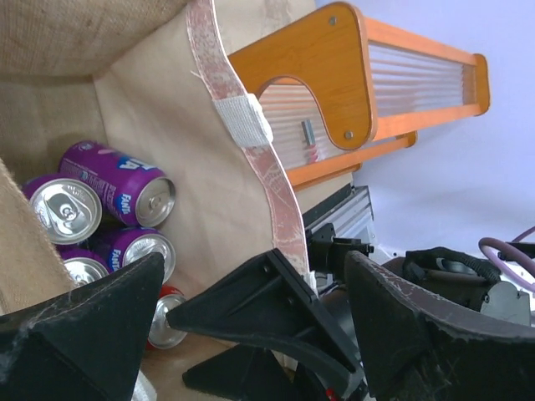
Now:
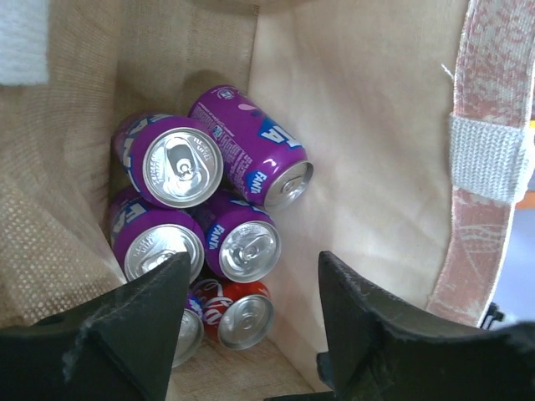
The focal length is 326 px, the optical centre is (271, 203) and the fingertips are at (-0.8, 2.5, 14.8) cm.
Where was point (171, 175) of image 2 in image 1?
[57, 220]
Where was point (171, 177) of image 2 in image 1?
[58, 221]
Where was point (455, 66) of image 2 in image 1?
[198, 70]
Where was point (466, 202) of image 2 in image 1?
[254, 157]
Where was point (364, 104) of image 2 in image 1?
[177, 119]
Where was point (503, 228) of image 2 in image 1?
[277, 163]
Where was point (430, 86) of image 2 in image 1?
[196, 87]
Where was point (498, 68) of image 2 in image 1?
[214, 64]
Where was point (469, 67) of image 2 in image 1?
[204, 68]
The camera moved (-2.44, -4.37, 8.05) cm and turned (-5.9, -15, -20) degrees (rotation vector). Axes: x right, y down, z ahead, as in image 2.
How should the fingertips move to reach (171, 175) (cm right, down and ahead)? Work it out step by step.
In image 1: (57, 220)
Lens distortion: small
With the camera's turn undone = (57, 220) rotated by (5.9, 15, 20) degrees = (172, 134)
Shift in y = 134 - 175 = -41 px
Pixels from centre = 134 - 203 = -69 px
Depth = (focal length * move down - pixels from centre * move ahead) / shift = (326 * (-4.37) - (-69) * 8.05) / (-41) = (-1424.62 - (-555.45)) / (-41) = -869.17 / (-41) = 21.2 cm
Right of the camera = (x - centre x) * depth / focal length = (171 - 271) * 21.2 / 326 = -6.5 cm
Down from the camera = (y - centre y) * depth / focal length = (175 - 203) * 21.2 / 326 = -1.8 cm
Offset = (right, down, depth) - fingertips = (-6.5, -1.8, 21.2) - (-0.8, 2.5, 14.8) = (-5.7, -4.3, 6.4) cm
Is that point where the fingertips would close? no
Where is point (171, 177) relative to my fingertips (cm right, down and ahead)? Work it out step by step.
In image 1: (58, 221)
Lens distortion: small
With the camera's turn undone = (58, 221) rotated by (5.9, 15, 20) degrees = (172, 136)
Shift in y = 136 - 177 = -41 px
Pixels from centre = 136 - 203 = -67 px
Depth = (focal length * move down - pixels from centre * move ahead) / shift = (326 * (-4.37) - (-67) * 8.05) / (-41) = (-1424.62 - (-539.35)) / (-41) = -885.27 / (-41) = 21.6 cm
Right of the camera = (x - centre x) * depth / focal length = (171 - 271) * 21.6 / 326 = -6.6 cm
Down from the camera = (y - centre y) * depth / focal length = (177 - 203) * 21.6 / 326 = -1.7 cm
Offset = (right, down, depth) - fingertips = (-6.6, -1.7, 21.6) - (-0.8, 2.5, 14.8) = (-5.8, -4.2, 6.8) cm
Is that point where the fingertips would close? no
